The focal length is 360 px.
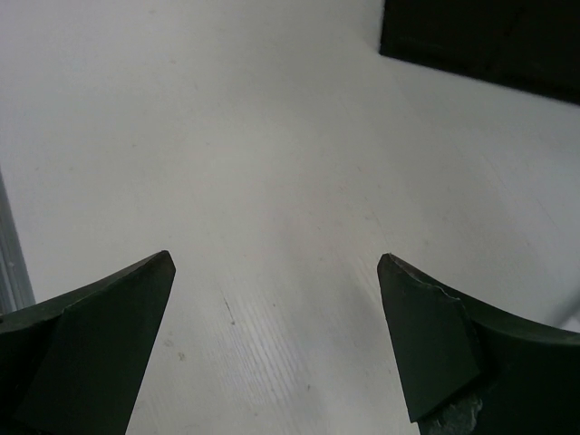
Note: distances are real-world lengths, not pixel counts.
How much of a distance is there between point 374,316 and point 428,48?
207mm

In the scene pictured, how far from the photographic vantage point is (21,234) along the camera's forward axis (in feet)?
1.062

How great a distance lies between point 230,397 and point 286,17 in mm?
327

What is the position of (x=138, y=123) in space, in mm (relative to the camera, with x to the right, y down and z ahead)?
(-141, -92, 327)

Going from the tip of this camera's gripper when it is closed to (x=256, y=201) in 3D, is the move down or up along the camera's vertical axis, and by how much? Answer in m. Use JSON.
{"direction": "up", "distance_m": 0.034}

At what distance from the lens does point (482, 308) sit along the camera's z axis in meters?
0.089

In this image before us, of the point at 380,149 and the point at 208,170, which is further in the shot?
the point at 208,170

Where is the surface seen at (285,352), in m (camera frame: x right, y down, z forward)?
(-0.003, 0.096, 0.262)

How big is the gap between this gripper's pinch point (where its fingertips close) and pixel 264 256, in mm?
132

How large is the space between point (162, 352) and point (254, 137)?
0.625 feet

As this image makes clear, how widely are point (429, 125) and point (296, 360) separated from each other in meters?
0.208

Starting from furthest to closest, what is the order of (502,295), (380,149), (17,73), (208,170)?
(17,73) > (208,170) > (380,149) > (502,295)

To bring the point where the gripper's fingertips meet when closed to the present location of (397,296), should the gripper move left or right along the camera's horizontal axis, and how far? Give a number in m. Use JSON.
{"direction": "right", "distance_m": 0.045}

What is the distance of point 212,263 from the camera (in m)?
0.286

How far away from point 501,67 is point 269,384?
11.39 inches

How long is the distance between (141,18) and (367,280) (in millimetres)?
335

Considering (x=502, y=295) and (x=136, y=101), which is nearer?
(x=502, y=295)

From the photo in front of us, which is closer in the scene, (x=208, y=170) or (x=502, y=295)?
(x=502, y=295)

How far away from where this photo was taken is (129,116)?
1.084 feet

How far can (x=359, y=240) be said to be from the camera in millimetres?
270

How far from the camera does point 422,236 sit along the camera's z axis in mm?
263

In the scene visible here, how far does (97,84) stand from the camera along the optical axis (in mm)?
345

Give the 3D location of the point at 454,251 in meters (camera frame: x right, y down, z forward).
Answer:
(0.119, 0.021, 0.257)

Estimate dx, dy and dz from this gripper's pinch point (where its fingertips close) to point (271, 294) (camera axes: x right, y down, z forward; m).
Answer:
(-0.008, 0.038, 0.123)

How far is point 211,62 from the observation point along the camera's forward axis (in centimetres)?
32.8

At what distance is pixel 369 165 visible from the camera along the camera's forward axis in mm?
281

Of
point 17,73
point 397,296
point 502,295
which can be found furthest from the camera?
point 17,73
